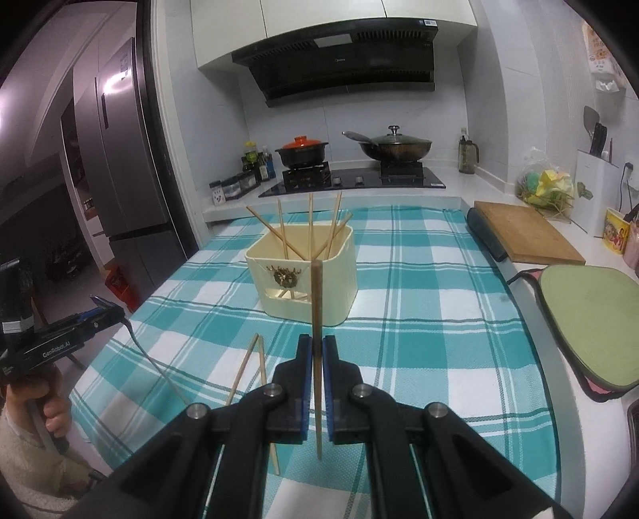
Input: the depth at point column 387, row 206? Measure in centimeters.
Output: 77.1 cm
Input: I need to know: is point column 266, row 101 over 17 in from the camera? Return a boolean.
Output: true
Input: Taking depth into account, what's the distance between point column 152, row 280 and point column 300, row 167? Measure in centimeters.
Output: 111.4 cm
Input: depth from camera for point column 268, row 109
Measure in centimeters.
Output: 116.0 cm
